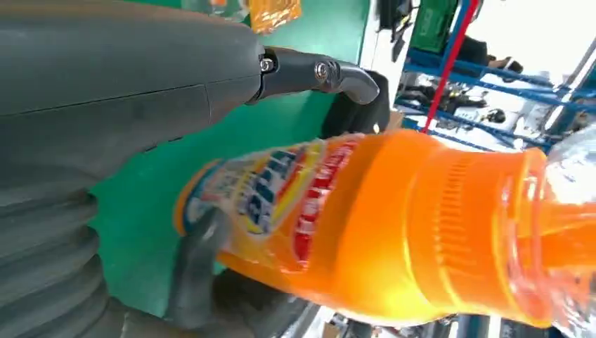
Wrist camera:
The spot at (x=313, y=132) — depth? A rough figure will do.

73 centimetres

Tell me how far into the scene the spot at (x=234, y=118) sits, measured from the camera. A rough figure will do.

46 centimetres

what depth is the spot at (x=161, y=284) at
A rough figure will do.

44 centimetres

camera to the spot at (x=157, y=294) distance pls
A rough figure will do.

44 centimetres

